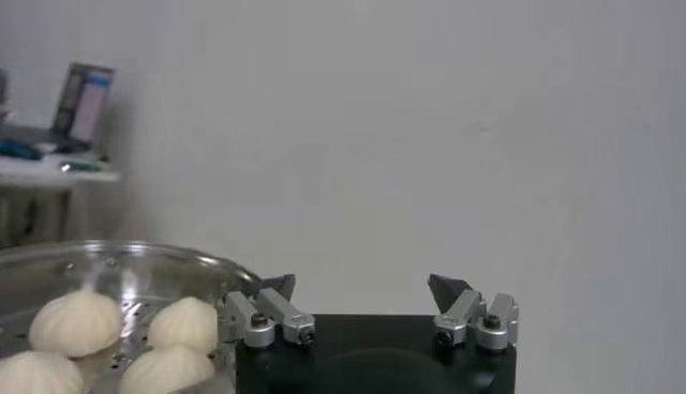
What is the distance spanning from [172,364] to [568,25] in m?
0.52

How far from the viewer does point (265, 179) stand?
26.85 inches

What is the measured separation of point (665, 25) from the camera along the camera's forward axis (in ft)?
1.15

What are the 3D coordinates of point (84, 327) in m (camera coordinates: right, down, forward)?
(-0.258, 0.126, 0.341)

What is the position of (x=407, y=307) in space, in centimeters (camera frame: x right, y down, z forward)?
(8.5, 15.3, 49.2)

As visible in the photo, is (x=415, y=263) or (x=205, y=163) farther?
(x=205, y=163)

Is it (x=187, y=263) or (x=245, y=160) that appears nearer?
(x=187, y=263)

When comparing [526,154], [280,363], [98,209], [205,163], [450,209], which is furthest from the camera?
[98,209]

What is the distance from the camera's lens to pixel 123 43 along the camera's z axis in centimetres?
105.8

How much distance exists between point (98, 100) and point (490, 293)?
3.659 ft

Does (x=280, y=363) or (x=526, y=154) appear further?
(x=526, y=154)

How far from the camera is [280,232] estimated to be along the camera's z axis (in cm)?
65.4

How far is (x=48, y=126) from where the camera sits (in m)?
1.18

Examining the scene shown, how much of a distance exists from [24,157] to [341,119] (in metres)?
0.73

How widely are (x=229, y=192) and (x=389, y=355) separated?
67.2 centimetres

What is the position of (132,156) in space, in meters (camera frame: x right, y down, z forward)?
(-0.621, -0.120, 1.008)

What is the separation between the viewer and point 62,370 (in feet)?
0.89

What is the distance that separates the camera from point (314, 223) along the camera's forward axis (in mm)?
602

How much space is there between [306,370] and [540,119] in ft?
1.28

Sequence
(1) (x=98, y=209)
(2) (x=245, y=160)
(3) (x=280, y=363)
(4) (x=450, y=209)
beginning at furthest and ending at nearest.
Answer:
(1) (x=98, y=209), (2) (x=245, y=160), (4) (x=450, y=209), (3) (x=280, y=363)

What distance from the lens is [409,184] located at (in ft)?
1.62

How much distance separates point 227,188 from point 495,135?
1.796ft

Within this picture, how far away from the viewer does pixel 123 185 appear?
3.402ft
